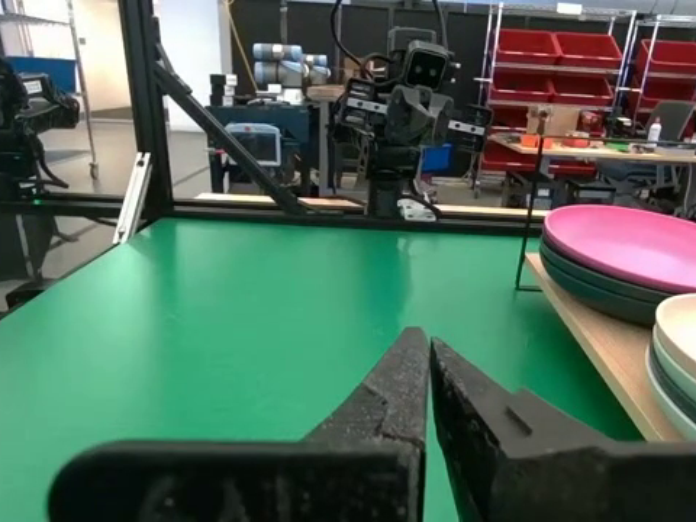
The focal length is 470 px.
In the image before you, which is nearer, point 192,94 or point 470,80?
point 192,94

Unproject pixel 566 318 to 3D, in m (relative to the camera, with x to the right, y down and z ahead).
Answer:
(0.189, 0.050, 0.394)

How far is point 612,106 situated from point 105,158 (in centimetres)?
440.1

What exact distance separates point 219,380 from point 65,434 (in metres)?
0.10

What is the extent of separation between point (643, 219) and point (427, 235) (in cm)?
30.0

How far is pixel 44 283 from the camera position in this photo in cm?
51.7

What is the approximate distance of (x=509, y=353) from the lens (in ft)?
1.36

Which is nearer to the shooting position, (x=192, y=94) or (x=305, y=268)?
(x=305, y=268)

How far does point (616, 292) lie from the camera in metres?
0.36

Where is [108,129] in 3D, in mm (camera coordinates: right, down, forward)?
(-2434, -1334, 4897)

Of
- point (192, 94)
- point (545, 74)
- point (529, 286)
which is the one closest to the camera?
point (529, 286)

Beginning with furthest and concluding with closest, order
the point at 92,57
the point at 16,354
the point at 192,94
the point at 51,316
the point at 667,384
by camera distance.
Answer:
the point at 92,57 > the point at 192,94 > the point at 51,316 > the point at 16,354 > the point at 667,384

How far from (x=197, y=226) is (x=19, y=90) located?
0.34 metres

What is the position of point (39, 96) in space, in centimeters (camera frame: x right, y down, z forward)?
(-49.0, -26.2, 77.2)

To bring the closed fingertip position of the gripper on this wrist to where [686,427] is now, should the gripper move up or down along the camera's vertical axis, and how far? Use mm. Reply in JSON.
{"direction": "down", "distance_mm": 70}

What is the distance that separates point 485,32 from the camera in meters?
3.58

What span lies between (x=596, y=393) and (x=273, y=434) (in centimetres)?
25.2

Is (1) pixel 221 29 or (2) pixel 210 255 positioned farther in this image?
(1) pixel 221 29

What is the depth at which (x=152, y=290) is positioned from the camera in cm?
50.6

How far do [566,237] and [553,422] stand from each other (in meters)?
0.42

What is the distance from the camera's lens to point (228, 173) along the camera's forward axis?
279.4 cm

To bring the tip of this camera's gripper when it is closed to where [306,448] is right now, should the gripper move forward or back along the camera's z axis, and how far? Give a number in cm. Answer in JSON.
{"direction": "back", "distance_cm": 7.2}

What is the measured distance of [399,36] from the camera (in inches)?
24.42

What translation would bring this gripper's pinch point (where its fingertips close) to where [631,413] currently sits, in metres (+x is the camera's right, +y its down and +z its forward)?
(0.162, 0.078, 0.176)

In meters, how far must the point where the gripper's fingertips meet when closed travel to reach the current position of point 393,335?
0.33

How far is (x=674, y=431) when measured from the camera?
25.5 centimetres

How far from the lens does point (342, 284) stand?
0.54 metres
